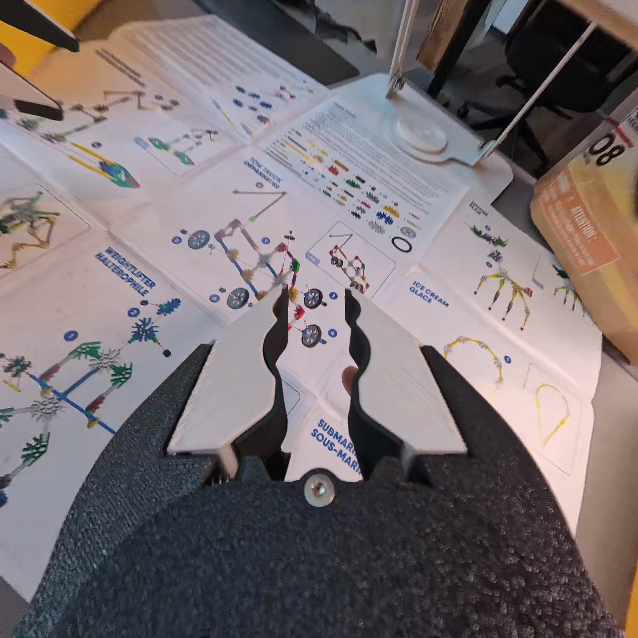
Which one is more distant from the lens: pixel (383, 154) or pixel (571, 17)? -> As for pixel (383, 154) and pixel (571, 17), the farther away is pixel (571, 17).
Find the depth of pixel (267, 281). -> In this image, the depth of pixel (267, 281) is roughly 202 millimetres.
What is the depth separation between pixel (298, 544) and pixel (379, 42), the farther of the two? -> The camera's distance to pixel (379, 42) is greater than its distance to pixel (298, 544) by 1833 millimetres.
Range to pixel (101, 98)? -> Along the camera's viewing axis, pixel (101, 98) is 235 millimetres out.
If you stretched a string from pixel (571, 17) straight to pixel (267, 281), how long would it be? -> The real-world distance between pixel (571, 17) and pixel (267, 281) is approximately 2122 millimetres.
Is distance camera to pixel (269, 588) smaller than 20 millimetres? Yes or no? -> no
